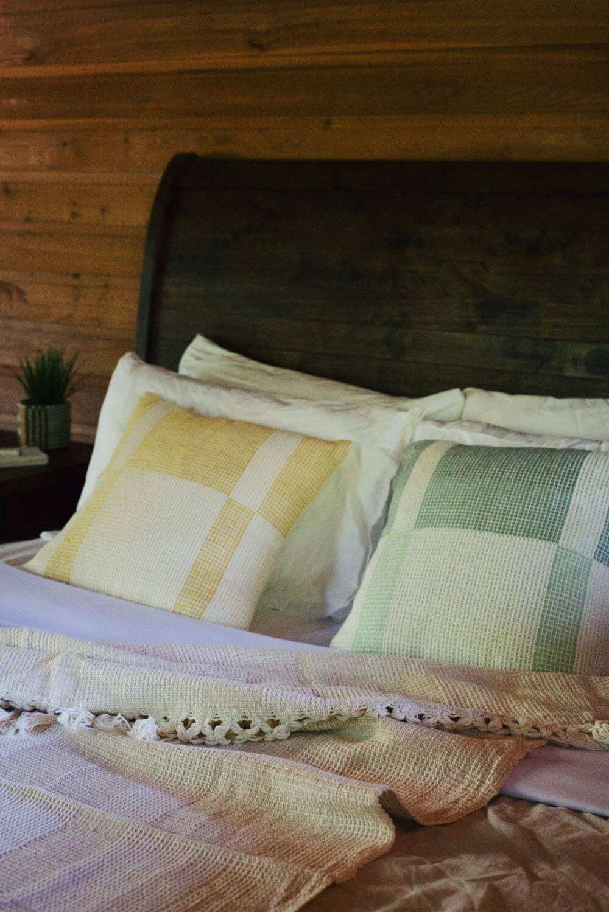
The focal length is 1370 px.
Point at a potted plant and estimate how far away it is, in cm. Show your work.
Position in the image: (47, 398)
Edges: (40, 449), (52, 345)
Size in the image = sqrt((52 - 40)^2 + (449 - 345)^2) = 105 px
Physical size: about 20.1 cm
Depth = focal length * physical size / size in the image = 1370 * 20.1 / 105 = 262.3 cm
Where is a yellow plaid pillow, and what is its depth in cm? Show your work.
Position in the image: (190, 513)
Edges: (31, 571), (349, 442)
Size in the image = sqrt((349 - 31)^2 + (571 - 442)^2) = 343 px
Physical size: about 51.3 cm
Depth = focal length * physical size / size in the image = 1370 * 51.3 / 343 = 204.9 cm
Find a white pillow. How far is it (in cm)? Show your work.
Position in the image: (333, 509)
Edges: (117, 367), (374, 533)
Size in the image = sqrt((374 - 117)^2 + (533 - 367)^2) = 306 px
Physical size: about 48.5 cm
Depth = focal length * physical size / size in the image = 1370 * 48.5 / 306 = 217.1 cm
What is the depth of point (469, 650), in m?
1.795
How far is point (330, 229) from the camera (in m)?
2.439
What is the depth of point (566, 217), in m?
2.269
